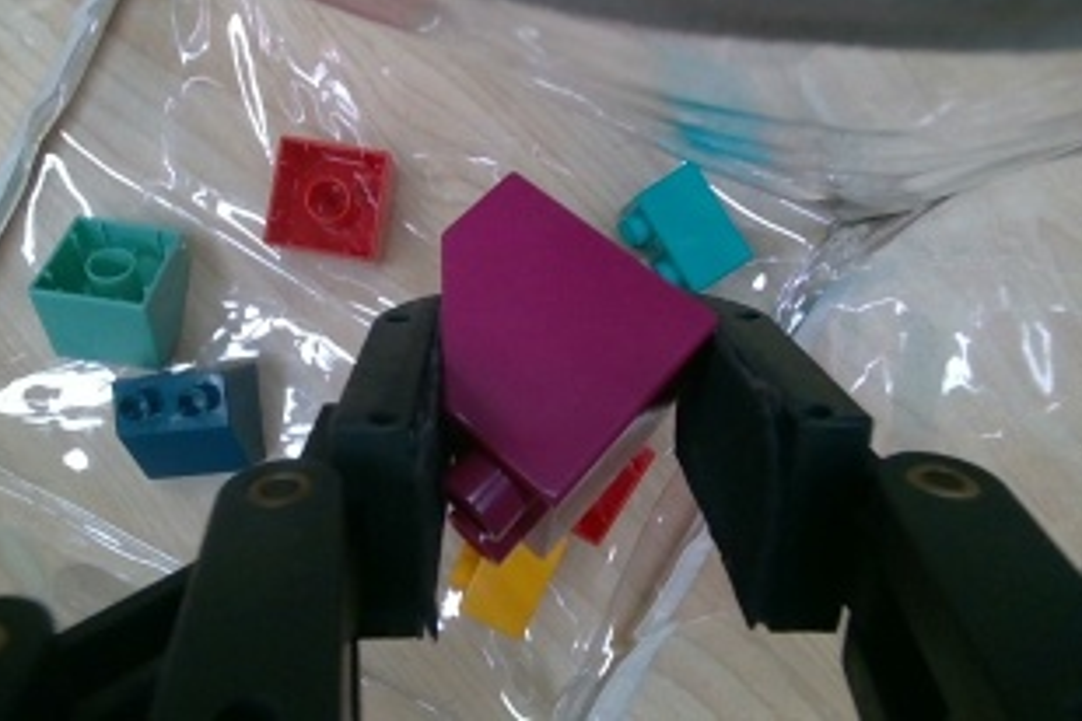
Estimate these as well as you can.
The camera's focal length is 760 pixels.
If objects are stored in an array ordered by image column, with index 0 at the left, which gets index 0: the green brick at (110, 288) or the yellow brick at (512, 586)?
The green brick
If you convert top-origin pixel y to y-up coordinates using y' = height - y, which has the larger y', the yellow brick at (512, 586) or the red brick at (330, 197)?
The red brick
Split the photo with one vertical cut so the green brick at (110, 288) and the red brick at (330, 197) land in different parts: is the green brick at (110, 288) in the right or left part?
Left
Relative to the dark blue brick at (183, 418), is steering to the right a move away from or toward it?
Away from
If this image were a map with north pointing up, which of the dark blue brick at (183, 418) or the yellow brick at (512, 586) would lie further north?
The dark blue brick
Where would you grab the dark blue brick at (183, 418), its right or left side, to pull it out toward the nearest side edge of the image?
Left
